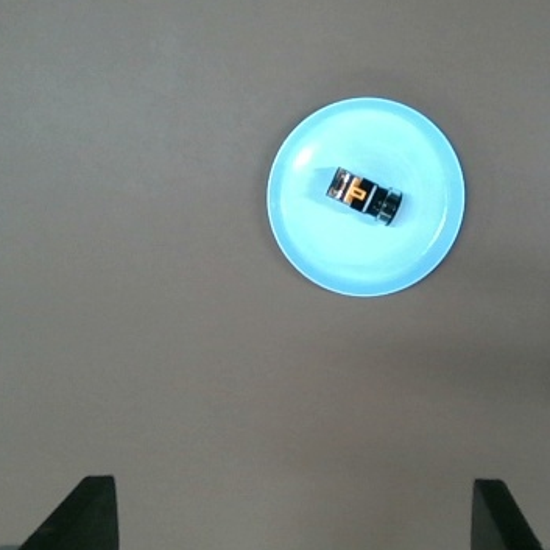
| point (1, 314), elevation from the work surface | 0.00 metres |
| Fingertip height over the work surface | 0.44 metres |
